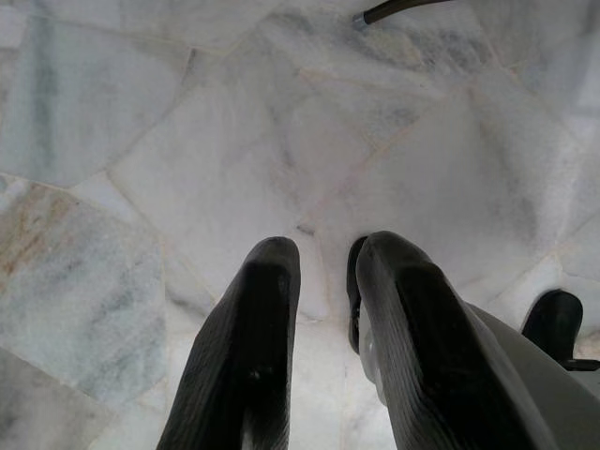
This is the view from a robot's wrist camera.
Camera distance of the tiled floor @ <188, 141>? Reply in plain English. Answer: By my estimate, the tiled floor @ <188, 141> is 27.3 in from the camera.
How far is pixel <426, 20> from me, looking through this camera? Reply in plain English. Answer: Pixel <426, 20> is at a depth of 26.1 in.
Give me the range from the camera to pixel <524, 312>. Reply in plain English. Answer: Relative to the camera, pixel <524, 312> sits at a depth of 25.0 in.
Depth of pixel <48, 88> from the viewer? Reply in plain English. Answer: The depth of pixel <48, 88> is 28.7 in.
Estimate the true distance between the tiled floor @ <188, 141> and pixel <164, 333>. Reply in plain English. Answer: The Euclidean distance from the tiled floor @ <188, 141> to pixel <164, 333> measures 13.8 in.
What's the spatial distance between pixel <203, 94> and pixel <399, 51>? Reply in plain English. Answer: Pixel <203, 94> and pixel <399, 51> sit about 14.0 in from each other.
